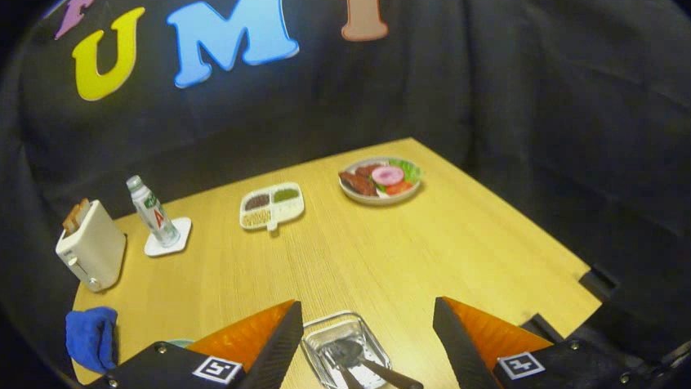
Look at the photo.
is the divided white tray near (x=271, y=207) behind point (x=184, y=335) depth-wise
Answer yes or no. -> Yes.
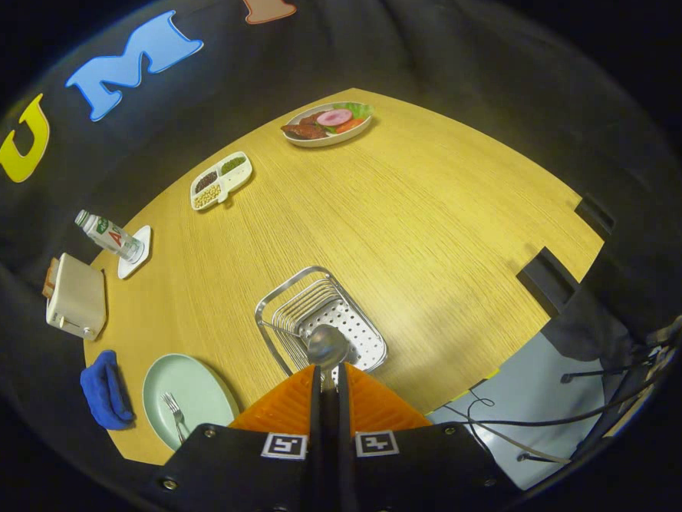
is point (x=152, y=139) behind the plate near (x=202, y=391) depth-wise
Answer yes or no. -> Yes.
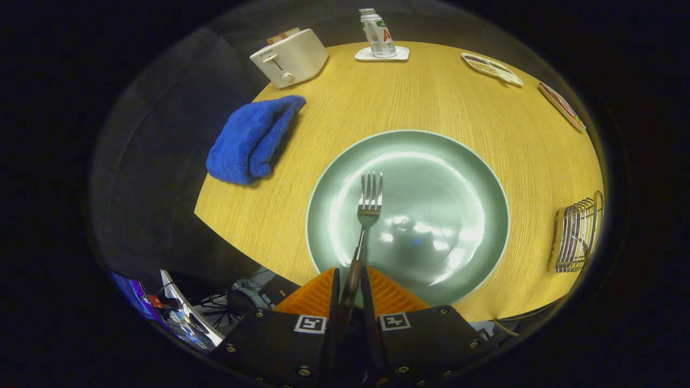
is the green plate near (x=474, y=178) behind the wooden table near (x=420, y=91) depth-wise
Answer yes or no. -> No.
